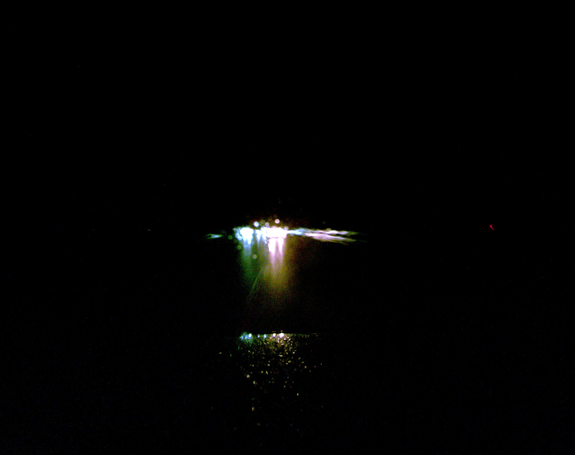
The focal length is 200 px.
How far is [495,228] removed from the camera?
59.0 metres

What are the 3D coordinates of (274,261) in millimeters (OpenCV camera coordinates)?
(-688, 1595, 10161)

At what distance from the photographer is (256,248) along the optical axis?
17205 mm

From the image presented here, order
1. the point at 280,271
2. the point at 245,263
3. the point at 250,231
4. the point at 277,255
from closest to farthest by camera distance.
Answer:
the point at 280,271
the point at 245,263
the point at 277,255
the point at 250,231

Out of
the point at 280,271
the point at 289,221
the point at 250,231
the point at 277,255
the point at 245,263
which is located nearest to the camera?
the point at 280,271

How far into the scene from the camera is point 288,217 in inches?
2789

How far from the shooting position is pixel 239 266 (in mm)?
9209

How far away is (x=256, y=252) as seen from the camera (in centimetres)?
1428

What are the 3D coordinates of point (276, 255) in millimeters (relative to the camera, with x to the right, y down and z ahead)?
(-740, 1565, 12157)

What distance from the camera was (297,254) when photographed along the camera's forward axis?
40.1 ft

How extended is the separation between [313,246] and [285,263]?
6722 millimetres

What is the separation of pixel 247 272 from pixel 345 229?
63.4ft

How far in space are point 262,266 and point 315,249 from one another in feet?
19.2

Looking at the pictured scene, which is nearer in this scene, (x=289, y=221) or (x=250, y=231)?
(x=250, y=231)

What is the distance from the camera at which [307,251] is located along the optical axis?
43.6 feet

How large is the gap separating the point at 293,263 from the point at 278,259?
1.41 m

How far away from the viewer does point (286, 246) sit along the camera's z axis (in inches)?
675

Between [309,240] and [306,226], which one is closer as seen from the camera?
[309,240]

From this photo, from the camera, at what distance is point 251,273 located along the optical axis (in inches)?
307

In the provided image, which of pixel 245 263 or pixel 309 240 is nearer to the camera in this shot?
pixel 245 263

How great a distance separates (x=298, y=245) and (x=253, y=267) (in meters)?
8.86

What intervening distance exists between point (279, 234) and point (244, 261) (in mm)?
22722

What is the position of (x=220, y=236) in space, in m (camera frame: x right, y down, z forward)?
(-12.21, 1.12, 36.31)
